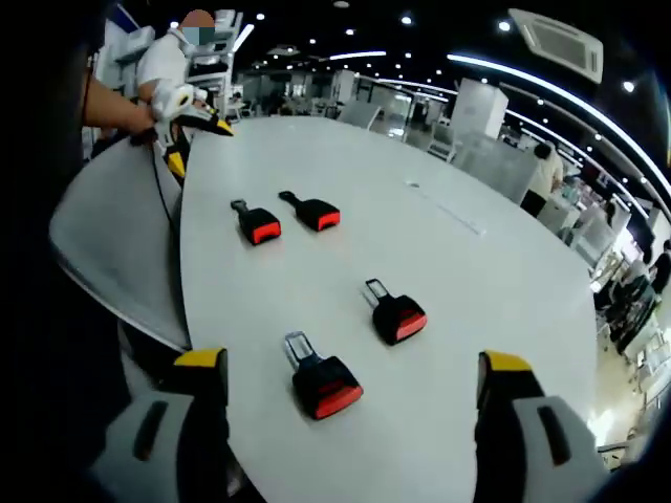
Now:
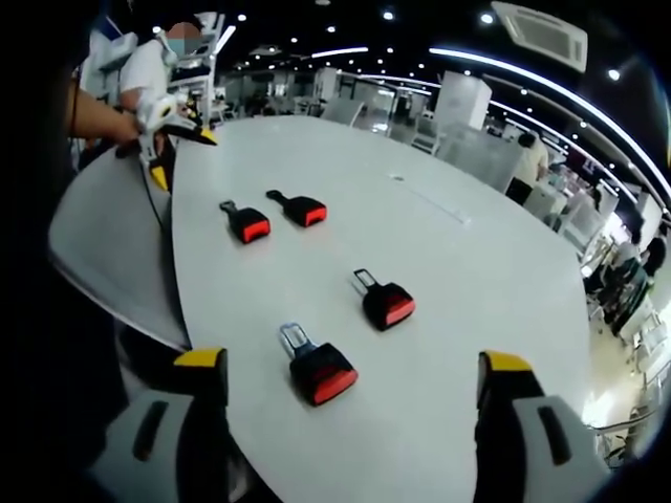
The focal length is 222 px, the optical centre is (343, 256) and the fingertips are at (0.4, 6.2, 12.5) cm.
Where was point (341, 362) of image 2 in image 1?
[346, 377]
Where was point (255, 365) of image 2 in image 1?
[257, 374]
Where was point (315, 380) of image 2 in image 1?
[319, 394]
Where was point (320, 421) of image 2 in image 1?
[321, 435]
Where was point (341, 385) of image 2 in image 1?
[345, 400]
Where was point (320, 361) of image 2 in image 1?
[325, 374]
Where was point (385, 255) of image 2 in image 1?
[398, 263]
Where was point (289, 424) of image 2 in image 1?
[290, 436]
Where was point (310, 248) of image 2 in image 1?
[322, 254]
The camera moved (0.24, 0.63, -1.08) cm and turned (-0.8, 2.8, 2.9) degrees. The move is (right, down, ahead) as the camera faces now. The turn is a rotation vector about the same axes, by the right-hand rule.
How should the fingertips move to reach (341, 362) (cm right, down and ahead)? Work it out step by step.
Same point in image 1: (346, 377)
Lens distortion: too large to triangulate
Estimated depth ≈ 18.1 cm
Right of the camera ≈ -0.2 cm
Down from the camera ≈ 9.4 cm
Offset = (right, down, depth) - fingertips = (-0.2, 9.4, 18.1) - (0.4, 6.2, 12.5) = (-0.6, 3.2, 5.6) cm
Is that point where the fingertips would close? no
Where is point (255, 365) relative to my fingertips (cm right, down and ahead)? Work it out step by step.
Same point in image 1: (257, 374)
Lens distortion: too large to triangulate
Estimated depth ≈ 18.5 cm
Right of the camera ≈ -8.5 cm
Down from the camera ≈ 10.6 cm
Offset = (right, down, depth) - fingertips = (-8.5, 10.6, 18.5) - (0.4, 6.2, 12.5) = (-8.9, 4.4, 6.0) cm
Is that point where the fingertips would close? no
